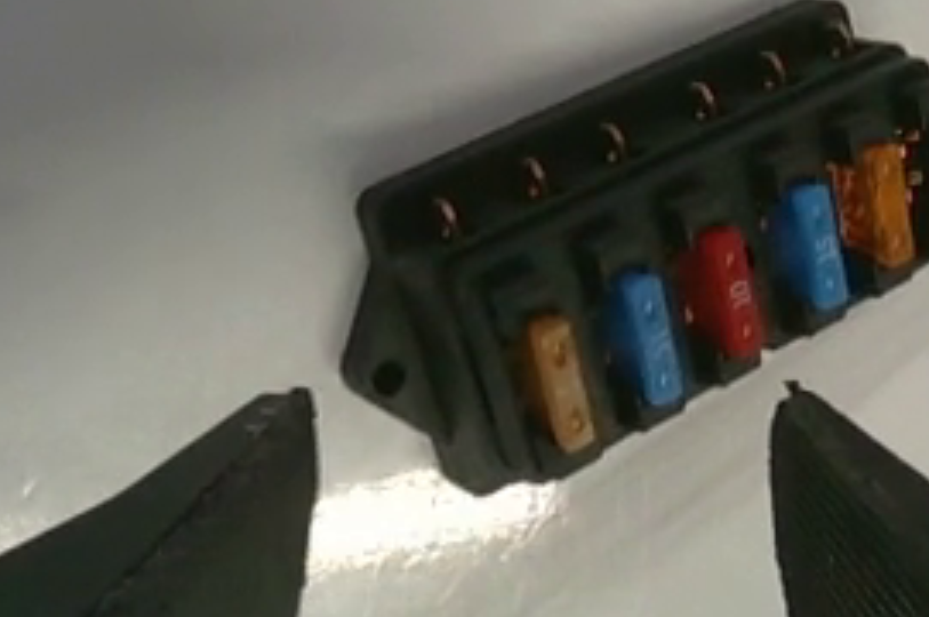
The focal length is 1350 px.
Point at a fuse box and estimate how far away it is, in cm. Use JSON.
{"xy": [605, 258], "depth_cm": 18.8}
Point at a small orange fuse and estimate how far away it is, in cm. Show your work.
Location: (553, 375)
Endpoints: (538, 316), (572, 449)
Size in the image = √((572 - 538)² + (449 - 316)²) = 137 px
Actual size ≈ 2.0 cm
Depth = focal length × actual size / size in the image = 1350 × 2.0 / 137 = 19.7 cm
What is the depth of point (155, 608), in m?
0.09
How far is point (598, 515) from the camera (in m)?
0.24
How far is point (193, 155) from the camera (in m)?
0.19
